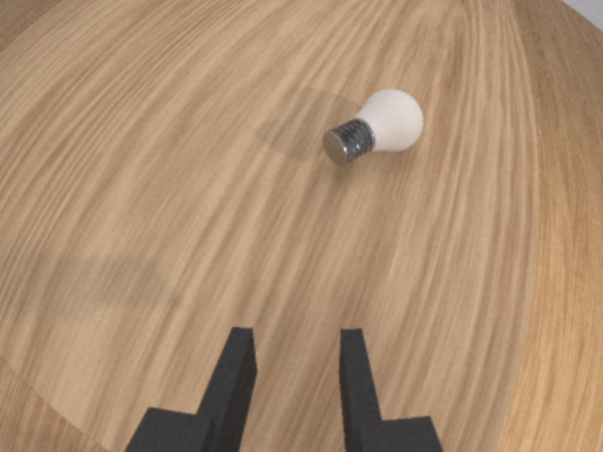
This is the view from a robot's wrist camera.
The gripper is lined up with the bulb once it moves 0.05 meters to the right and 0.09 meters up.
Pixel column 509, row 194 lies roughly 0.23 meters from the fingertips.
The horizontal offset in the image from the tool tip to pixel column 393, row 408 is 0.05 meters to the right.
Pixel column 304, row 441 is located 0.08 meters from the end effector's fingertips.
